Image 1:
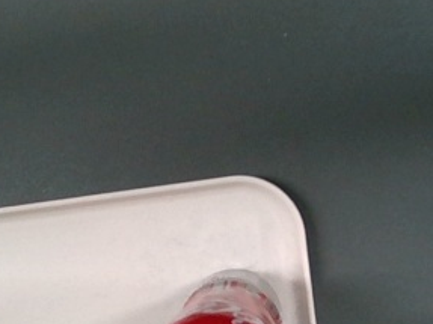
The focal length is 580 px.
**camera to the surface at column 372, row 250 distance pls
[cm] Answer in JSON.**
{"result_cm": 31.6}

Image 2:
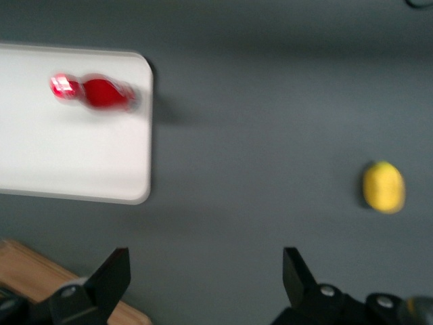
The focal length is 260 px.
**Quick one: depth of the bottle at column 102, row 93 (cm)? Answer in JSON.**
{"result_cm": 36.5}

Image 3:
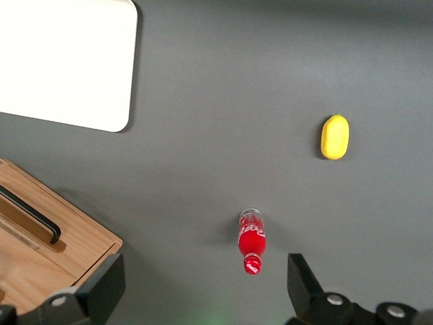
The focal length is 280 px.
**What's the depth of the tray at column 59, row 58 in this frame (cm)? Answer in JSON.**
{"result_cm": 57.5}

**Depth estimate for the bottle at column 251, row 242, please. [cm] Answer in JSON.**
{"result_cm": 48.5}

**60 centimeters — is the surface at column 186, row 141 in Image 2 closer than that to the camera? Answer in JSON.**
{"result": true}

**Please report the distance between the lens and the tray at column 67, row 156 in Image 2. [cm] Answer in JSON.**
{"result_cm": 48.9}

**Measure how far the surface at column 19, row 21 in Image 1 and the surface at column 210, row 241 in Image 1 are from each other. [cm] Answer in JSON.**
{"result_cm": 16.5}

